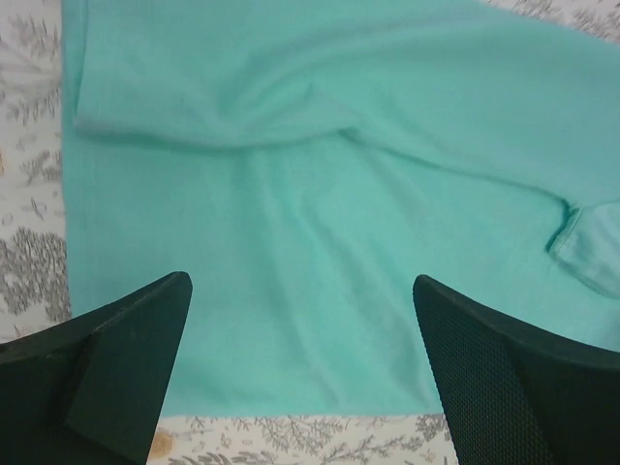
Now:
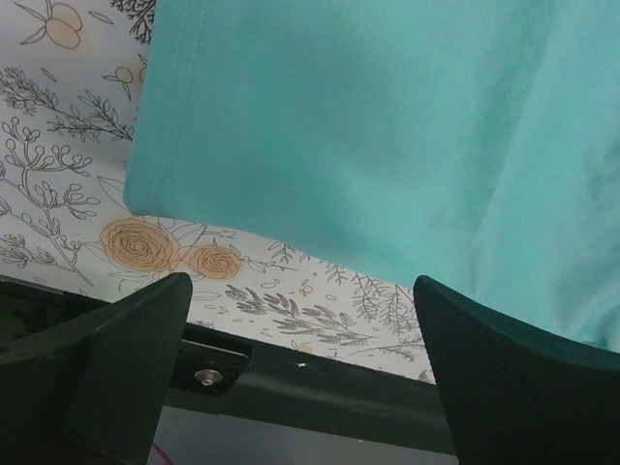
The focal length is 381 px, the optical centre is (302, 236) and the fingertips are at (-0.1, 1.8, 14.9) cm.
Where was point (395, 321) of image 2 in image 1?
[306, 443]
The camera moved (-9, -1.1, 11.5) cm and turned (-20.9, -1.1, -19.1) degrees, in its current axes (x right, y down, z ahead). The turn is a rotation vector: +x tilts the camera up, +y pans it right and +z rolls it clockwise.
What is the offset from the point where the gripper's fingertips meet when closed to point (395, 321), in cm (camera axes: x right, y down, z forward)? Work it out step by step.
In image 1: (306, 443)
Lens distortion: small
With the camera's turn undone = (306, 443) rotated by (20.9, 1.1, 19.1) degrees = (274, 282)
Shift in x = 274 − 395 = -121 px
Pixels from centre = 274 − 302 = -28 px
Depth = (focal length × move right − pixels from centre × move ahead) ÷ shift = (381 × (-9) − (-28) × 11.5) ÷ (-121) = (-3429 − (-322)) ÷ (-121) = -3107 ÷ (-121) = 25.7 cm
Right of the camera = (x − centre x) × depth ÷ focal length = (395 − 302) × 25.7 ÷ 381 = 6.3 cm
Down from the camera = (y − centre y) × depth ÷ focal length = (321 − 236) × 25.7 ÷ 381 = 5.7 cm
From the fingertips = (right, down, depth) − fingertips = (6.3, 5.7, 25.7) − (-0.1, 1.8, 14.9) = (6.4, 3.9, 10.8) cm
Is that point where the fingertips would close? no
